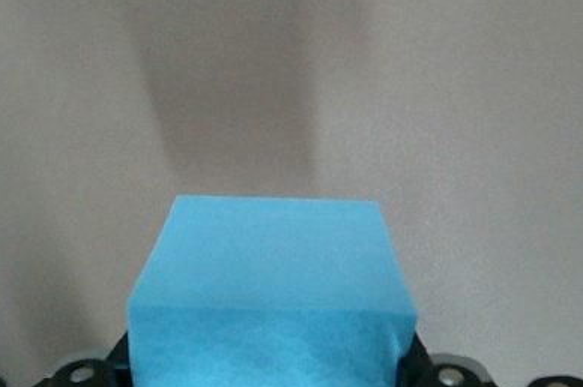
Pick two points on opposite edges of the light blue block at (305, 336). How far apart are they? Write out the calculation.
Real size ≈ 5.7 cm
Endpoints: (129, 336), (412, 336)
Size in the image = 412 − 129 = 283 px
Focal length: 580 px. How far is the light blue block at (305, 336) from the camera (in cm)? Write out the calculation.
Distance from the camera = focal length × real size ÷ size in the image = 580 × 5.7 ÷ 283 = 11.7 cm
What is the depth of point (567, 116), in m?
0.257
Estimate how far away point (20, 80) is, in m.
0.253
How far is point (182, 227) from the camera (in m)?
0.148
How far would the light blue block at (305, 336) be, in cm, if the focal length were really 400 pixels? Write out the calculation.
Distance from the camera = focal length × real size ÷ size in the image = 400 × 5.7 ÷ 283 = 8.1 cm
